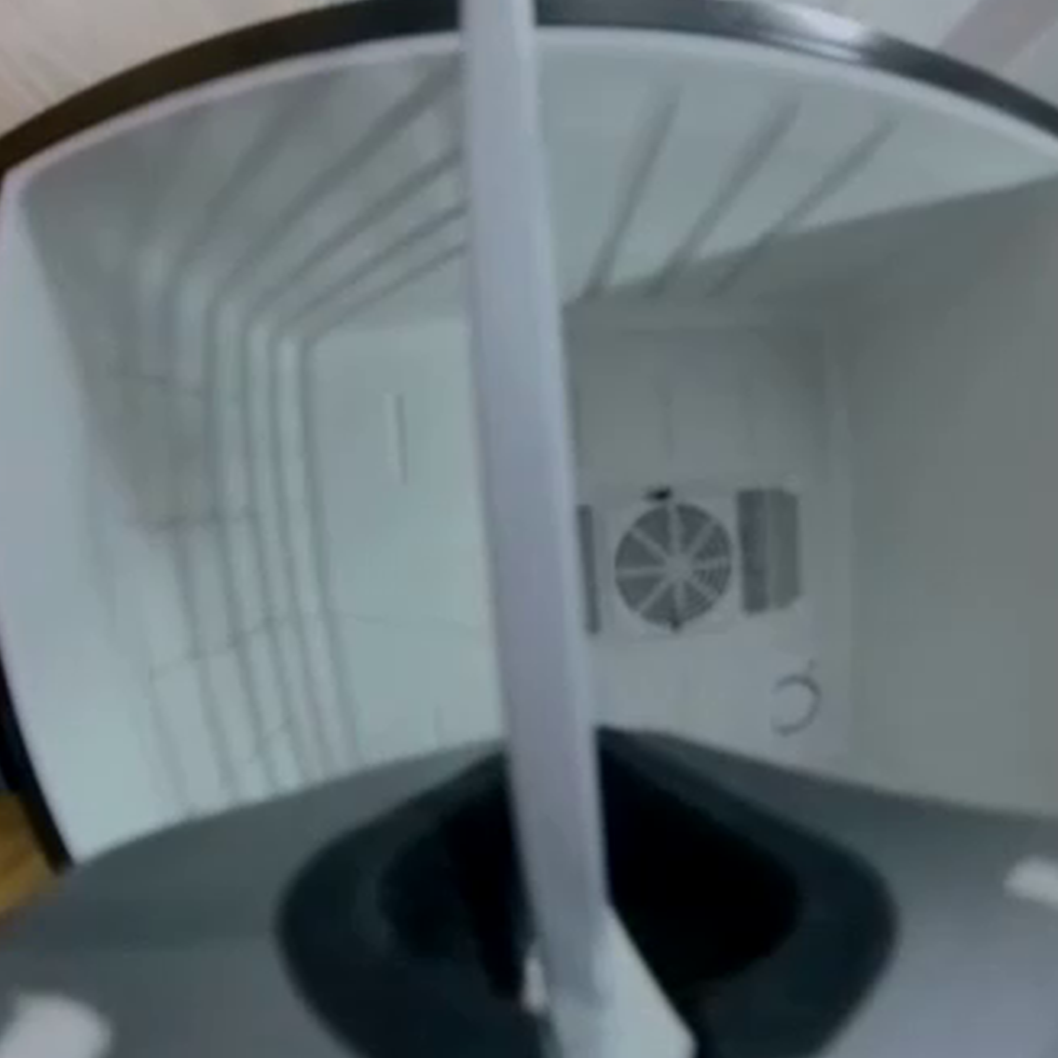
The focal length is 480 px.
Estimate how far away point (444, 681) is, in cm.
30.0
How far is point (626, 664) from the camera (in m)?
0.314
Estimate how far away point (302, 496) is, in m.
0.286
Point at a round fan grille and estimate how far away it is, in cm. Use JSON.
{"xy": [674, 564], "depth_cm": 31.4}
